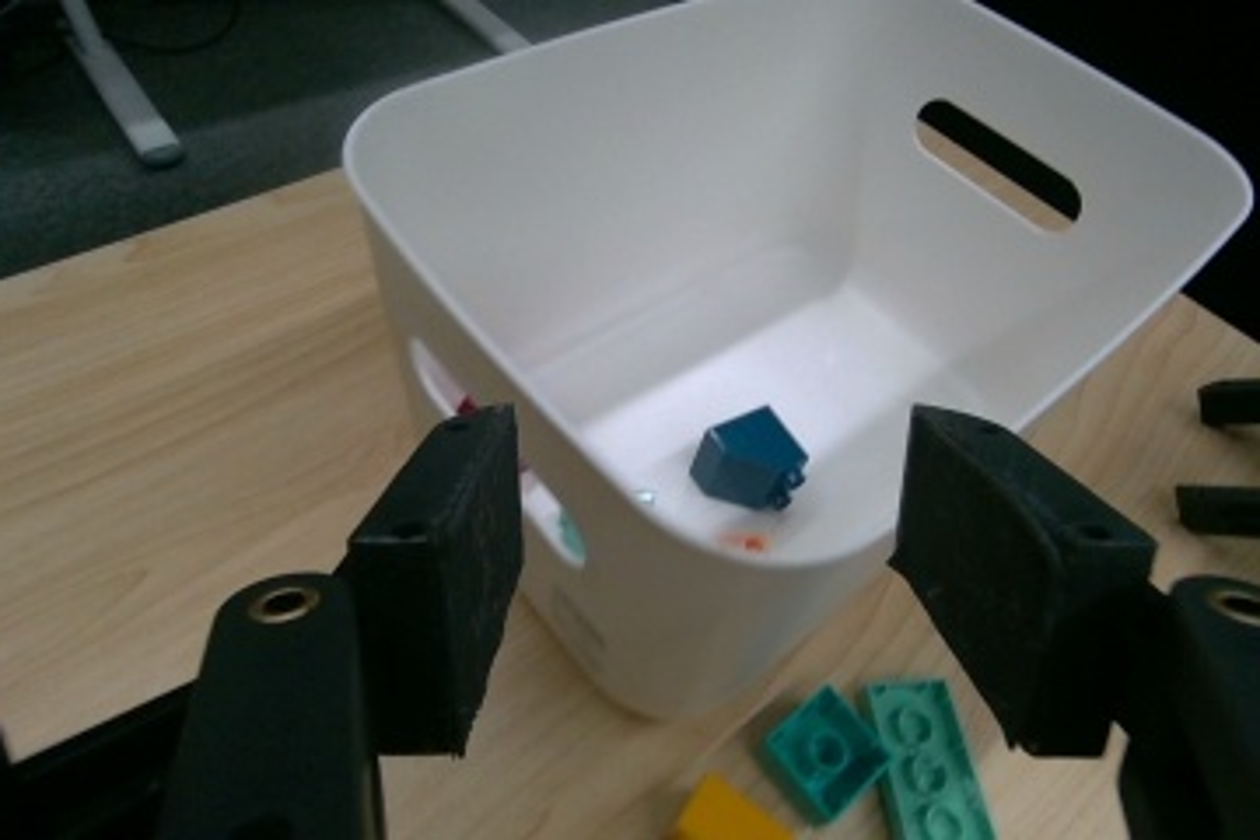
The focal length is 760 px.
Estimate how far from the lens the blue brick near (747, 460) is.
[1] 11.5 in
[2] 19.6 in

1

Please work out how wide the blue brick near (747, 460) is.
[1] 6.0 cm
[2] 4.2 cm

2

